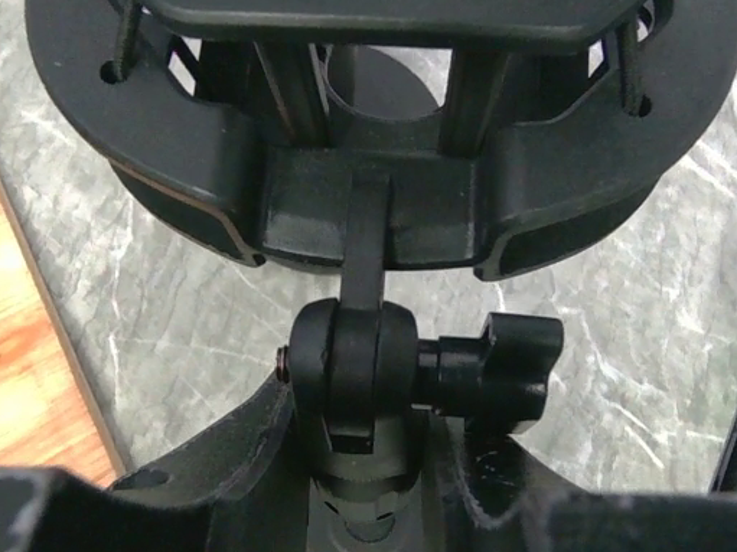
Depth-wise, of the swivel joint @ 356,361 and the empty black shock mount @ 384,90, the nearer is the swivel joint.
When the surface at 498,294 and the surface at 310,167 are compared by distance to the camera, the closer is the surface at 310,167.
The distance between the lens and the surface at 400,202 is nine centimetres.
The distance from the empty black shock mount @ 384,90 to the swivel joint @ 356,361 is twenty-three centimetres.
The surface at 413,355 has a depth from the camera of nine centimetres.
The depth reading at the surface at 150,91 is eight centimetres.
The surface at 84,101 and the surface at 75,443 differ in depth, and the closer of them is the surface at 84,101.
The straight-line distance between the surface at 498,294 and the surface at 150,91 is twenty-two centimetres.
